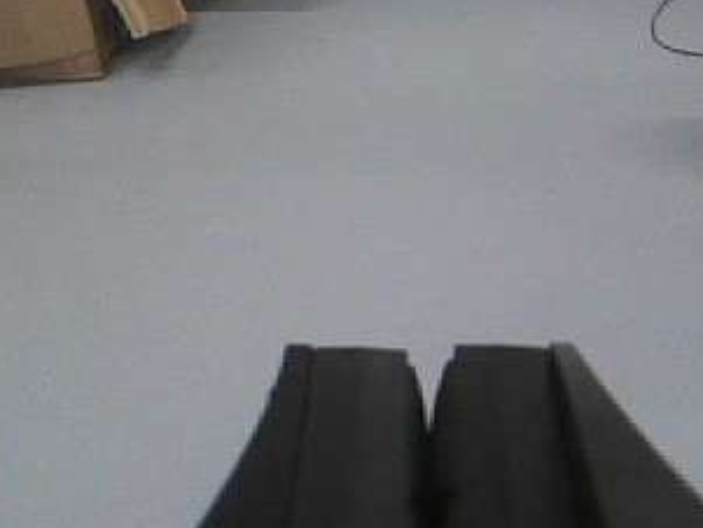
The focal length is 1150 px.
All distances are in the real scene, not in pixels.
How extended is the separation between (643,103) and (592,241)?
0.458 metres

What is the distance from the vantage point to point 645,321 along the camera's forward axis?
5.090ft

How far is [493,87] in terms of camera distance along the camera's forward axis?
6.977 feet

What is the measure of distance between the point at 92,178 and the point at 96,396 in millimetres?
534

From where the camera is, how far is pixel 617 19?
92.50 inches

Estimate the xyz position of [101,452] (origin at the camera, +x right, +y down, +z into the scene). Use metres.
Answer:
(-0.289, 0.215, 1.409)

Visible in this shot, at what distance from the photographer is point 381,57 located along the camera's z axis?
2.245 m

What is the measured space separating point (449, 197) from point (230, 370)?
0.496m

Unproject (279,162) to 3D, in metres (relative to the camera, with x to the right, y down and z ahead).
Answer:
(-0.121, -0.170, 1.930)

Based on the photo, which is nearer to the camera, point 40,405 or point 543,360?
point 543,360

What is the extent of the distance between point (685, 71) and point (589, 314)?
79.0cm

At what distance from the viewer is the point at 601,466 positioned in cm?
9.9

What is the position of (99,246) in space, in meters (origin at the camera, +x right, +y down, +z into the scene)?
(-0.374, -0.029, 1.758)

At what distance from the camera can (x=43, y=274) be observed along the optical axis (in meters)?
1.703

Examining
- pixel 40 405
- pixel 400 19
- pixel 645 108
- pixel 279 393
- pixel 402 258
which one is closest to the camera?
pixel 279 393

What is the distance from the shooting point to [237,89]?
215.8 cm

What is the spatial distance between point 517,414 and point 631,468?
0.045 ft

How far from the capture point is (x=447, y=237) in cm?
173.3

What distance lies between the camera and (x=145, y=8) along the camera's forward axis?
2200 millimetres

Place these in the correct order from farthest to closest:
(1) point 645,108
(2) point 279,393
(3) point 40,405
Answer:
(1) point 645,108 → (3) point 40,405 → (2) point 279,393

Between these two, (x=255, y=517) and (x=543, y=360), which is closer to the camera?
(x=255, y=517)

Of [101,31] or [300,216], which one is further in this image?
[101,31]

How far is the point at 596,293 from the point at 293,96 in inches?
30.23
